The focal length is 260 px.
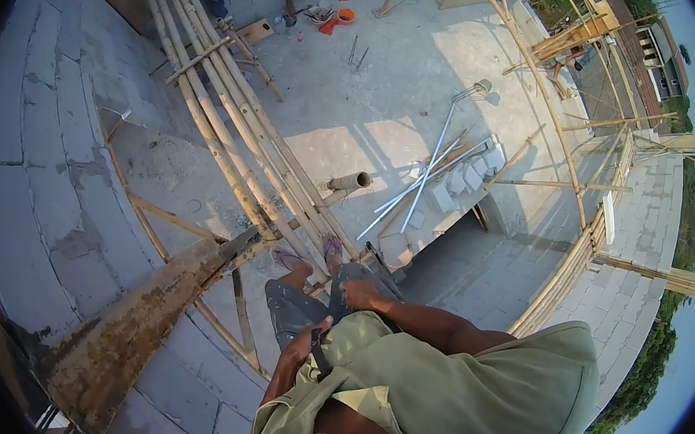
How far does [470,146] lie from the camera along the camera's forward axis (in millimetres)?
3077

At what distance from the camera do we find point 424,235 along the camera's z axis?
3.231m

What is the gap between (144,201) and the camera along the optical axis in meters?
0.843

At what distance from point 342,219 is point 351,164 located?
25.16 inches

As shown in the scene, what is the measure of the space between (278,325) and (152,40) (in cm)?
264.1

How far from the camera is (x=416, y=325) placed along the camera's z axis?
1.533 feet

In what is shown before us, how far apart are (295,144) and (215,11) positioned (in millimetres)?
1815

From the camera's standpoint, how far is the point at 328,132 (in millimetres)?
2736

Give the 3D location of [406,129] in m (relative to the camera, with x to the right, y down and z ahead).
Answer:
(0.731, -1.084, 2.992)

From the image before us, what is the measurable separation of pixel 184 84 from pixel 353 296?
1.399 meters

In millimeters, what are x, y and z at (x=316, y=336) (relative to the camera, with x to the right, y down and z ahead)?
(-65, 251, 492)

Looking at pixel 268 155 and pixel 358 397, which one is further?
pixel 268 155

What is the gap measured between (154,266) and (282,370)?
589 millimetres

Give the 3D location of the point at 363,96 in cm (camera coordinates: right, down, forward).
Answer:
(19.9, -148.1, 291.0)

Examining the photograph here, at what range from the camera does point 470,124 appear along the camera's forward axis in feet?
10.245

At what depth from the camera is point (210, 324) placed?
2.663ft

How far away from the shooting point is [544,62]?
339.6cm

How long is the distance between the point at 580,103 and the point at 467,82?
3.547 m

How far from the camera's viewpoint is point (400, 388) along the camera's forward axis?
8.22 inches
